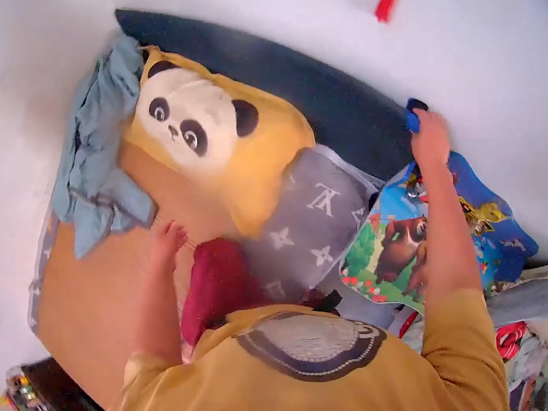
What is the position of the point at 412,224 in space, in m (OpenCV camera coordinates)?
(0.464, 0.068, 0.709)

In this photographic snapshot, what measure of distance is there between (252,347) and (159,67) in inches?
34.66

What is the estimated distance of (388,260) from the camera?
2.351ft

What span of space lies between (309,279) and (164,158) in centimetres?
67.5

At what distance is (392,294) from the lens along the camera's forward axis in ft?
2.285

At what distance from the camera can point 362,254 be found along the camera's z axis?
2.379 feet

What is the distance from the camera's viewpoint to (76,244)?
876mm

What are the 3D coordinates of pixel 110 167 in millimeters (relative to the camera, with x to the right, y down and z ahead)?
(-664, -149, 810)

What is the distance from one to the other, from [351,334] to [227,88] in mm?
714

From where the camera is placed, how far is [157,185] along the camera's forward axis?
2.706 ft

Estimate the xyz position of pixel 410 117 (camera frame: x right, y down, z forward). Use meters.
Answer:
(0.311, -0.195, 0.455)

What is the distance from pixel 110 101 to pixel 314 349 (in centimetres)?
101.1

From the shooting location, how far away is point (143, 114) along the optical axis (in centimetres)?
73.4

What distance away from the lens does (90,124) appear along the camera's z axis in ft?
2.431

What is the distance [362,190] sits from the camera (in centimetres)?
80.2

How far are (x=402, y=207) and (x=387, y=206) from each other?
5.8 cm

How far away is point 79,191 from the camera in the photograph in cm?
83.2
